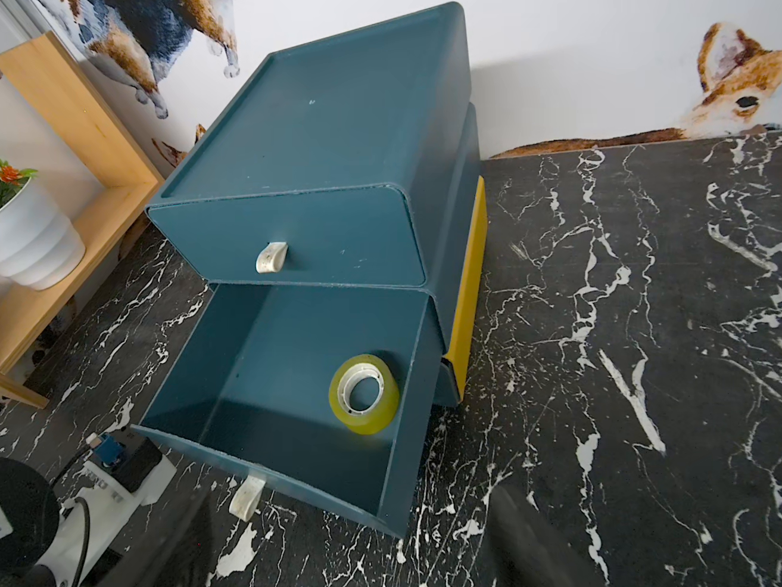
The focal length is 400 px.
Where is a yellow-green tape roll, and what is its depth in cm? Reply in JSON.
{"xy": [363, 368], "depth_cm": 29.4}
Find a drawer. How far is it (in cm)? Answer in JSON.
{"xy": [239, 407], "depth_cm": 32.9}
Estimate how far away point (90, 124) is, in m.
0.65
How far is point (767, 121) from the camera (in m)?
0.42
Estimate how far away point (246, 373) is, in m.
0.35
